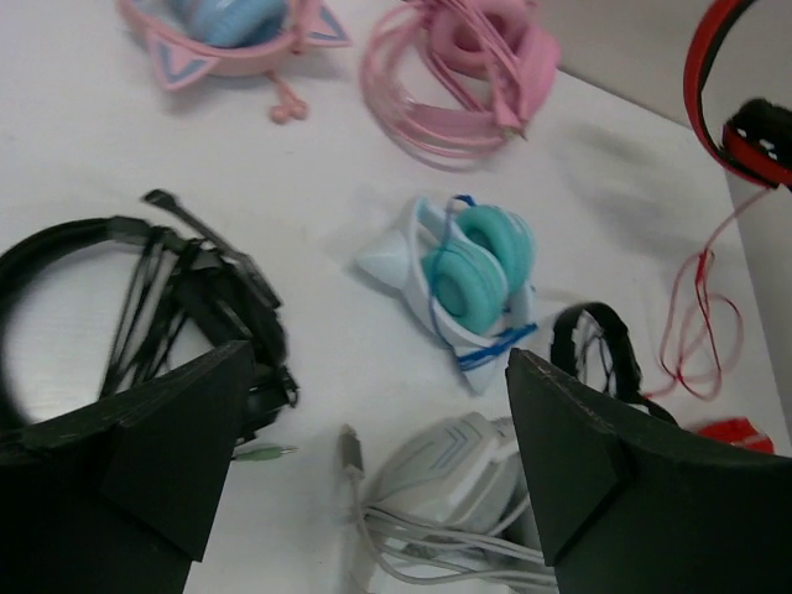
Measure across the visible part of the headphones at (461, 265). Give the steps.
Real size ≈ 16.1 cm
Edges: (407, 206), (526, 335)
Size in the image = sqrt((526 - 407)^2 + (335 - 206)^2) = 176 px
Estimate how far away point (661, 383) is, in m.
0.59
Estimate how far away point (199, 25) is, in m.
0.37
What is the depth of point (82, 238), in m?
0.31
